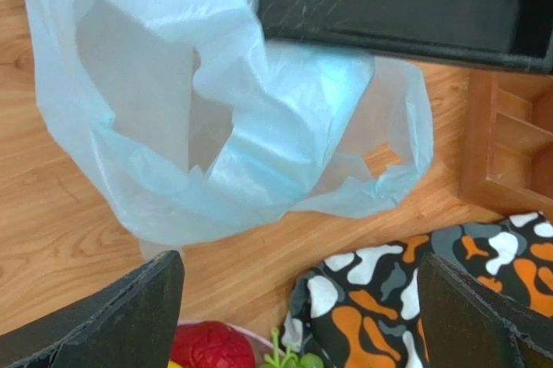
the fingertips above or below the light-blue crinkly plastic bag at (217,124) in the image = below
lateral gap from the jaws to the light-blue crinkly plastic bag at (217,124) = 2.7 centimetres left
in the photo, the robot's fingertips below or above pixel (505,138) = below
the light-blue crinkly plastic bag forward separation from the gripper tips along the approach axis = 4.2 centimetres
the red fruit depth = 32.5 centimetres
